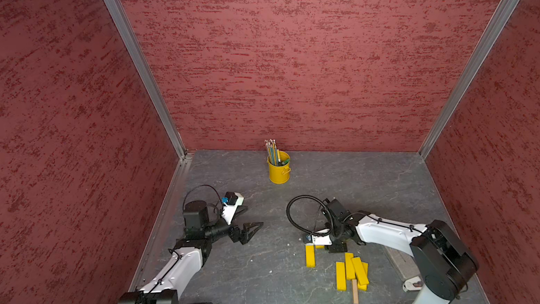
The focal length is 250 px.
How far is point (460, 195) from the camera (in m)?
1.01
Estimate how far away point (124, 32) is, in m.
0.82
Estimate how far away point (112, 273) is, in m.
0.79
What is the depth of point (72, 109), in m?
0.65
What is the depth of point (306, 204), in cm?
105.4
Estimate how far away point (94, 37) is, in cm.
71.8
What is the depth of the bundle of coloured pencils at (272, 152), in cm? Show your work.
Opposite edges: (270, 138), (275, 165)
True size ≈ 11.4 cm
Size in pixels = √((275 - 270)² + (165 - 138)²) = 27 px
Depth = focal length · true size / size in pixels = 250 · 11.4 / 27 = 105.6 cm
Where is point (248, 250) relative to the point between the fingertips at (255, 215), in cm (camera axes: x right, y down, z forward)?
-3.7, 14.1, 8.6
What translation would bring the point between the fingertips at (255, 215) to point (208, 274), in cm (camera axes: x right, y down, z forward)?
-16.6, 20.9, 3.4
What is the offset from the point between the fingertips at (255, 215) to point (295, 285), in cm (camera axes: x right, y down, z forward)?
13.4, 23.5, 1.0
